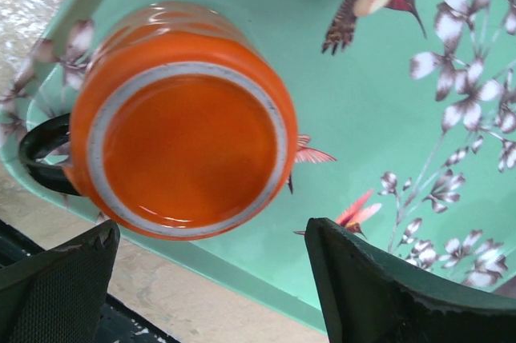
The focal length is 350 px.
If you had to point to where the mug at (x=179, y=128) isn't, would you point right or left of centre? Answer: right
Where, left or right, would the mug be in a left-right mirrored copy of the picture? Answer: right
